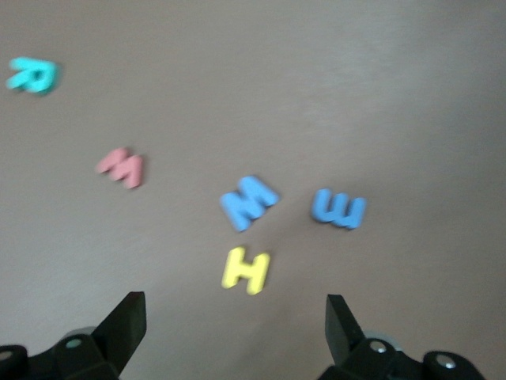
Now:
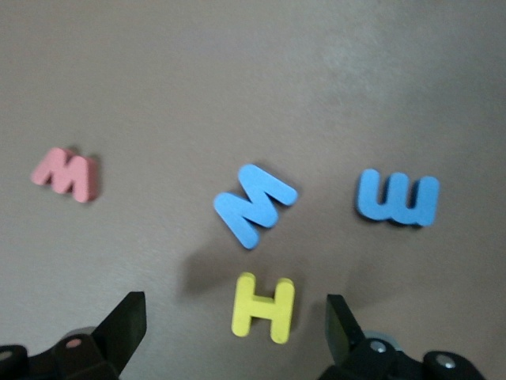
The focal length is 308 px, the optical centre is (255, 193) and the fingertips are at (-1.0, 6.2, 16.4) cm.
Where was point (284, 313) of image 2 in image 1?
[259, 274]
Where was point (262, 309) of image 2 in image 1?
[245, 272]
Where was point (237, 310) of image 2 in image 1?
[227, 271]
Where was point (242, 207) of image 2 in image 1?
[240, 203]
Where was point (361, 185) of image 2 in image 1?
[317, 198]
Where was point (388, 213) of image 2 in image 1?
[331, 218]
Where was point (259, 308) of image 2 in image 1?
[242, 271]
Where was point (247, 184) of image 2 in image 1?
[245, 189]
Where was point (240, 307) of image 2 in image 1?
[230, 268]
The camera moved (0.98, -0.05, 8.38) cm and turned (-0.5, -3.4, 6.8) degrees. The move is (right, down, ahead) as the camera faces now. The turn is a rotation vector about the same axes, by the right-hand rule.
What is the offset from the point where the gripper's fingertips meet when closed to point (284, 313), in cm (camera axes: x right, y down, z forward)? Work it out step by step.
In image 1: (259, 274)
Lens distortion: small
With the camera's turn undone = (259, 274) rotated by (0.5, 3.4, -6.8) degrees = (287, 269)
Shift in y = 269 − 313 = -44 px
Pixels from centre = 269 − 193 = 76 px
Depth = (focal length × move down − pixels from centre × move ahead) ÷ shift = (308 × (-0.05) − 76 × 8.38) ÷ (-44) = (-15.4 − 636.88) ÷ (-44) = -652.28 ÷ (-44) = 14.8 cm
Right of the camera = (x − centre x) × depth ÷ focal length = (284 − 255) × 14.8 ÷ 308 = 1.4 cm
Down from the camera = (y − centre y) × depth ÷ focal length = (313 − 193) × 14.8 ÷ 308 = 5.8 cm
From the fingertips = (right, down, depth) − fingertips = (1.4, 5.8, 14.8) − (-1.0, 6.2, 16.4) = (2.4, -0.4, -1.6) cm
Is that point where the fingertips would close? maybe
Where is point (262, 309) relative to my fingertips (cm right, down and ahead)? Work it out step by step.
In image 1: (245, 272)
Lens distortion: small
With the camera's turn undone = (245, 272) rotated by (0.5, 3.4, -6.8) degrees = (272, 269)
Shift in y = 269 − 309 = -40 px
Pixels from centre = 269 − 193 = 76 px
Depth = (focal length × move down − pixels from centre × move ahead) ÷ shift = (308 × (-0.05) − 76 × 8.38) ÷ (-40) = (-15.4 − 636.88) ÷ (-40) = -652.28 ÷ (-40) = 16.3 cm
Right of the camera = (x − centre x) × depth ÷ focal length = (262 − 255) × 16.3 ÷ 308 = 0.4 cm
Down from the camera = (y − centre y) × depth ÷ focal length = (309 − 193) × 16.3 ÷ 308 = 6.1 cm
From the fingertips = (right, down, depth) − fingertips = (0.4, 6.1, 16.3) − (-1.0, 6.2, 16.4) = (1.4, -0.1, -0.1) cm
Is that point where the fingertips would close? yes
